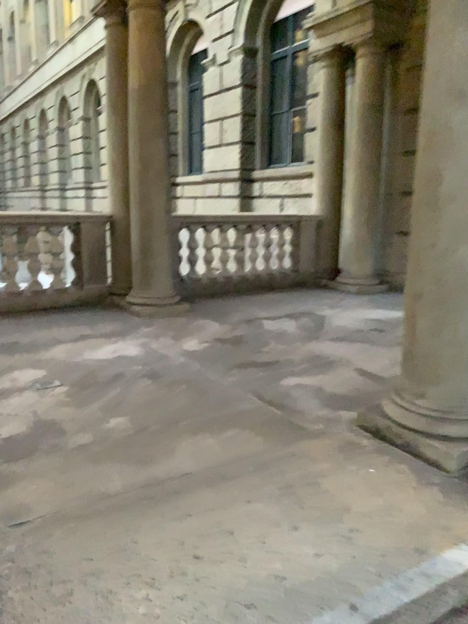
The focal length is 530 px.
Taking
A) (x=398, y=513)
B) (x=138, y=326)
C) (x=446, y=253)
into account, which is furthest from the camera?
(x=138, y=326)

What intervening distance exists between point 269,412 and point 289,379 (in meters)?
0.55

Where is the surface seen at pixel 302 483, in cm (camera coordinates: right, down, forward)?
(28, 70, 219)

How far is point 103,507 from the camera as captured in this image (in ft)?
6.49

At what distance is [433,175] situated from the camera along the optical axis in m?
2.31

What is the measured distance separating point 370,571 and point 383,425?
3.52ft

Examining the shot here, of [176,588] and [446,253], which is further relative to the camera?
[446,253]

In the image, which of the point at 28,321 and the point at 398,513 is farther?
the point at 28,321

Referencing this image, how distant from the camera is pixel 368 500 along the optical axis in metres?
2.08

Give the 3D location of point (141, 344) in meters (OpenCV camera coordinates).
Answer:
(-0.72, 0.25, 4.17)

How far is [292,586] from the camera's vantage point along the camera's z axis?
161 centimetres

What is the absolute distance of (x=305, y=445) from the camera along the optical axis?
2.52m

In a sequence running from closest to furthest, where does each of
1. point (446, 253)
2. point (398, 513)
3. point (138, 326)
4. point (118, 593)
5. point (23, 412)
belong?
point (118, 593)
point (398, 513)
point (446, 253)
point (23, 412)
point (138, 326)

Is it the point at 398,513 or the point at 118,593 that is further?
the point at 398,513

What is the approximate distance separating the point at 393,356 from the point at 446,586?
7.77 feet

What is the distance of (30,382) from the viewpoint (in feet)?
10.8

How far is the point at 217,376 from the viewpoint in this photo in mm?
3446

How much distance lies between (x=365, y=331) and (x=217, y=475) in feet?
8.81

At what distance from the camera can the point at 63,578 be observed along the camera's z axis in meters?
1.62

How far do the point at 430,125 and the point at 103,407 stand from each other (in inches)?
84.2

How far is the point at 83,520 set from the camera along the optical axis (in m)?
1.90

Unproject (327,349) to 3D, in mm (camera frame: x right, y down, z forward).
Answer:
(713, 284, 4072)

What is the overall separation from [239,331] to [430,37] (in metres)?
2.78
